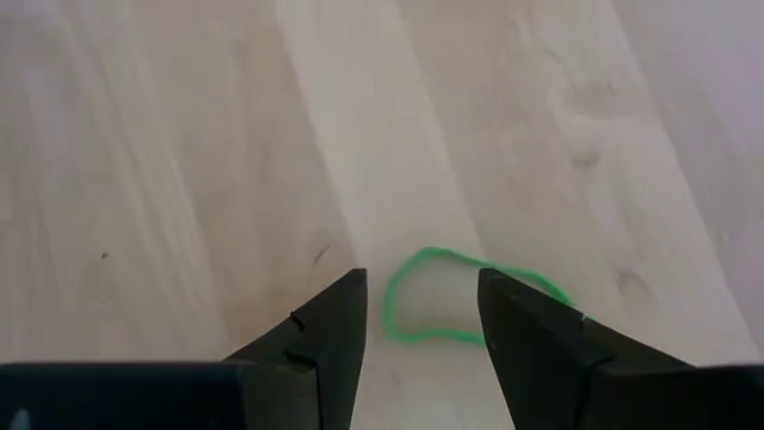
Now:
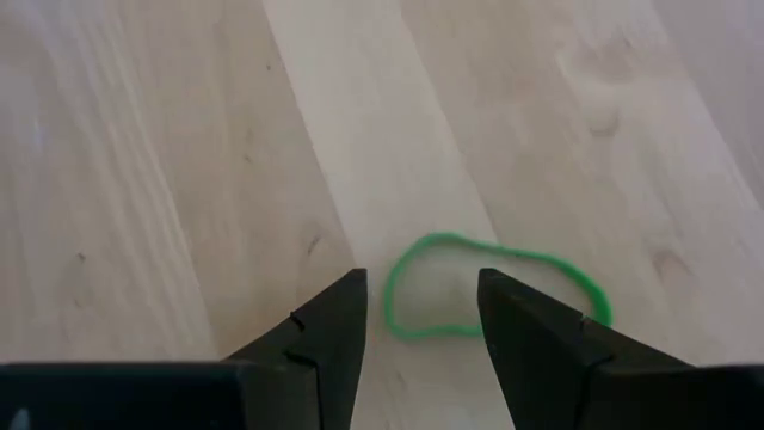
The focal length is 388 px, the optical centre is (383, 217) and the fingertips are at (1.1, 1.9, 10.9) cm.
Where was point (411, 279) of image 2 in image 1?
[409, 288]
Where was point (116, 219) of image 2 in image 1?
[137, 221]
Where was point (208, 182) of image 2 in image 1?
[224, 191]
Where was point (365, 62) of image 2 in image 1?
[375, 87]
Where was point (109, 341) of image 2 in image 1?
[128, 335]
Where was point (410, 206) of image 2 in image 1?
[409, 221]
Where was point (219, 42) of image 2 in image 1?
[238, 60]
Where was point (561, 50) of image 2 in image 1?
[552, 88]
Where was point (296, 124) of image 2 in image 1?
[309, 142]
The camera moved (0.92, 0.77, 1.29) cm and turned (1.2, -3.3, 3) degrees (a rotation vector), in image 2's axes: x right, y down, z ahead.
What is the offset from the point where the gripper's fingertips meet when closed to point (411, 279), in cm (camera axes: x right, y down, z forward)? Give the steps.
Same point in image 1: (409, 288)
Lens distortion: small
With the camera's turn undone = (409, 288) rotated by (-1.2, 3.3, -3) degrees = (436, 295)
Shift in x = 436 - 411 = 25 px
Pixels from centre = 436 - 383 = 53 px
Depth = (focal length * move right - pixels from centre * move ahead) / shift = (388 * 0.92 - 53 * 1.29) / 25 = (356.96 - 68.37) / 25 = 288.59 / 25 = 11.5 cm
Right of the camera = (x - centre x) * depth / focal length = (411 - 383) * 11.5 / 388 = 0.8 cm
Down from the camera = (y - centre y) * depth / focal length = (279 - 217) * 11.5 / 388 = 1.8 cm
Offset = (right, down, depth) - fingertips = (0.8, 1.8, 11.5) - (1.1, 1.9, 10.9) = (-0.3, -0.1, 0.6) cm
Would the fingertips close on that exact spot? maybe
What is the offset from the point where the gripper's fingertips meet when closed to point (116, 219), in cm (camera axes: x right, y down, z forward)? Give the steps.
Same point in image 1: (137, 221)
Lens distortion: small
With the camera's turn undone = (137, 221) rotated by (-1.2, 3.3, -3) degrees = (168, 241)
Shift in x = 168 - 116 = 52 px
Pixels from centre = 168 - 383 = -215 px
Depth = (focal length * move right - pixels from centre * move ahead) / shift = (388 * 0.92 - (-215) * 1.29) / 52 = (356.96 - (-277.35)) / 52 = 634.31 / 52 = 12.2 cm
Right of the camera = (x - centre x) * depth / focal length = (116 - 383) * 12.2 / 388 = -8.4 cm
Down from the camera = (y - centre y) * depth / focal length = (219 - 217) * 12.2 / 388 = 0.1 cm
Offset = (right, down, depth) - fingertips = (-8.4, 0.1, 12.2) - (1.1, 1.9, 10.9) = (-9.5, -1.8, 1.3) cm
Would the fingertips close on that exact spot? no
